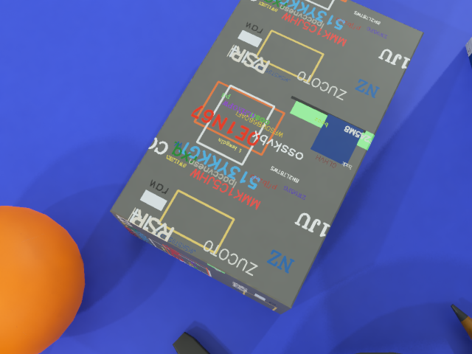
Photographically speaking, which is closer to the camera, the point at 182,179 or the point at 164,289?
the point at 182,179

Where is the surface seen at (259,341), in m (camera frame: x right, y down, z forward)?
(0.014, 0.095, 0.303)

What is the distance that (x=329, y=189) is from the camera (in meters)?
0.269

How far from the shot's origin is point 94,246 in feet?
1.047

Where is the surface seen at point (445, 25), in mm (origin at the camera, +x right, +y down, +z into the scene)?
(147, -106, 368)

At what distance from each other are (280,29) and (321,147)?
0.243ft

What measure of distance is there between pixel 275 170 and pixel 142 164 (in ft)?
0.227

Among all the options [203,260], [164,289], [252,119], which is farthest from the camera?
[164,289]

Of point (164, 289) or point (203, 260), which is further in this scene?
point (164, 289)

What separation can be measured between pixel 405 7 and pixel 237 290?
231mm

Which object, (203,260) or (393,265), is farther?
(393,265)

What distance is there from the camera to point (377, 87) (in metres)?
0.287

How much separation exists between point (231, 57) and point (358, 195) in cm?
11.8

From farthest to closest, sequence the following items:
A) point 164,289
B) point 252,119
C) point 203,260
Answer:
point 164,289 > point 252,119 > point 203,260

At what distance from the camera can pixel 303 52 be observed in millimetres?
293

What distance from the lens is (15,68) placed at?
0.355 meters

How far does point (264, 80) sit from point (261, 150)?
41 mm

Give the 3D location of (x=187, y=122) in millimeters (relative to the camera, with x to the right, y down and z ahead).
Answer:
(-26, -29, 280)

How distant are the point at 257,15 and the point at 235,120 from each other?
0.066 m

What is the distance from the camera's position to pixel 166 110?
1.138 feet

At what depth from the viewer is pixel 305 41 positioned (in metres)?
0.295

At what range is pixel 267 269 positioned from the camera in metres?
0.256

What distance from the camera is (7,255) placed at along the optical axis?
9.64 inches
